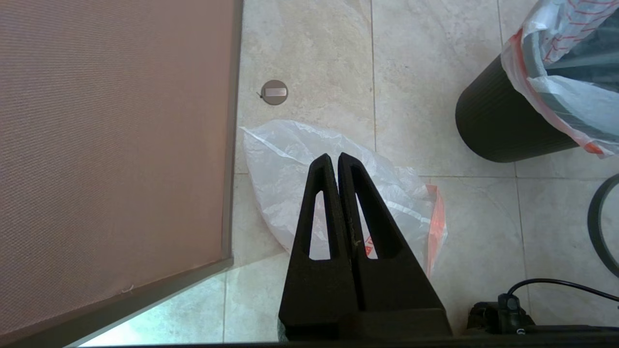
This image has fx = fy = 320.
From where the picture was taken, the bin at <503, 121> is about five hundred seventy-one millimetres away.
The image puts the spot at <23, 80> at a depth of two hundred one millimetres.
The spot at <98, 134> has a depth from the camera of two hundred sixty-three millimetres.
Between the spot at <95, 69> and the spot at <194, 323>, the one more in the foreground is the spot at <95, 69>.
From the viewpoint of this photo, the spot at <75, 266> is two hundred forty-four millimetres away.
